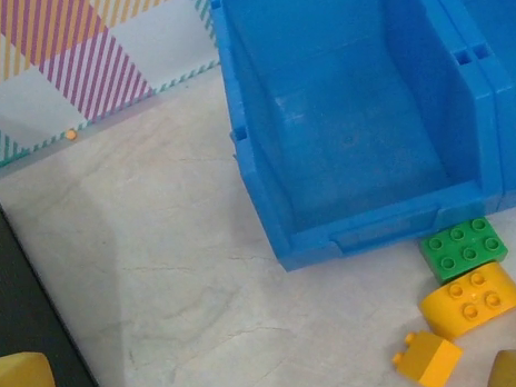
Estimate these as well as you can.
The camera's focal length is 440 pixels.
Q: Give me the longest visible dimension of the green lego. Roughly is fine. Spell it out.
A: Two inches.
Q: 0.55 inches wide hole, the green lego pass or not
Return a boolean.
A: False
